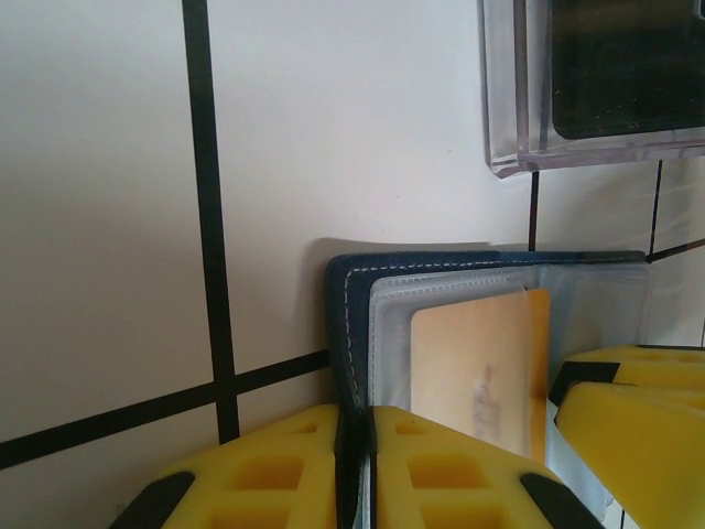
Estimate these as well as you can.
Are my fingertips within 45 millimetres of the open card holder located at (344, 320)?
Yes
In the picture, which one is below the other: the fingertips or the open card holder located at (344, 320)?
The fingertips
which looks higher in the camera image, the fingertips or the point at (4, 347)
The point at (4, 347)
